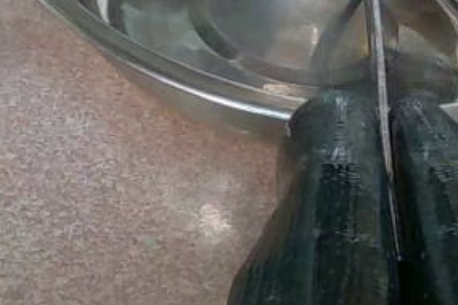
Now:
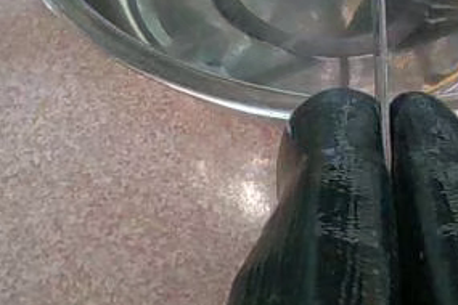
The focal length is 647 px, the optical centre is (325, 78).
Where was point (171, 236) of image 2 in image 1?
[72, 212]
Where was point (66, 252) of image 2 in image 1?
out of view
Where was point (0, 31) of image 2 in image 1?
out of view
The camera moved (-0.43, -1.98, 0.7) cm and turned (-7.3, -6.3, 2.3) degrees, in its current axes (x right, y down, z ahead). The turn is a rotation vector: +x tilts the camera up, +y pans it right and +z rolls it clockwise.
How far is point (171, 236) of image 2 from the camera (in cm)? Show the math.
Same point in image 1: (72, 212)
Lens distortion: small
Without the rotation = (72, 212) rotated by (7.3, 6.3, -2.3) degrees = (158, 133)
Shift in y = 133 - 236 = -103 px
Pixels from centre = 133 - 78 = 55 px
Depth = (focal length * move down - pixels from centre * move ahead) / shift = (647 * (-1.98) - 55 * 0.7) / (-103) = (-1281.06 - 38.5) / (-103) = -1319.56 / (-103) = 12.8 cm
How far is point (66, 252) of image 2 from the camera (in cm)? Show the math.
Same point in image 1: out of view, so can't triangulate
Estimated depth ~ 12.3 cm
